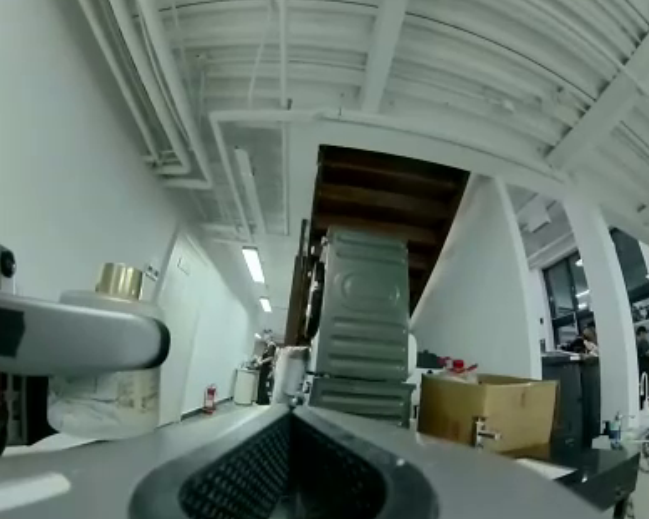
Depth-wise, of the point at (196, 190) and the point at (89, 275), the nearer is the point at (89, 275).
The distance between the lens and the point at (126, 96) is 4 ft.
From the viewpoint of this photo, the point at (216, 293) is 12 ft away.
In the comparison between the point at (266, 154) and the point at (295, 251), the closer to the camera is the point at (266, 154).
In this image, the depth of the point at (435, 131) is roughly 5 ft.
